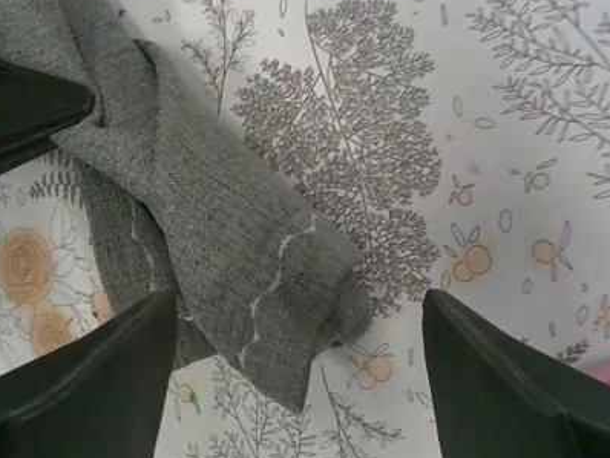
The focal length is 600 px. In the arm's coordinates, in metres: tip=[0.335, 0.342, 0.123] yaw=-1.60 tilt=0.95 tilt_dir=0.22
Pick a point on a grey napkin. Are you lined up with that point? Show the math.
Grey napkin: at (192, 216)
Where the gripper would land if lowered straight down: (385, 282)
Gap right in the picture ≈ -0.052 m
Gap up in the picture ≈ 0.024 m
Picture right, in the arm's axes = (cos(yaw), sin(yaw)) = (cos(-1.60), sin(-1.60)) = (-0.029, -1.000)
Picture up, in the arm's axes = (-sin(yaw), cos(yaw)) = (1.000, -0.029)
Move = gap right × picture right + gap up × picture up = -0.052 × (-0.029, -1.000) + 0.024 × (1.000, -0.029) = (0.026, 0.051) m
Goal = tip + move = (0.335, 0.342) + (0.026, 0.051) = (0.361, 0.393) m
Distance to move = √(0.026² + 0.051²) = 0.057 m
Lined up (within 0.02 m)? 0.057 ≥ 0.02, so no
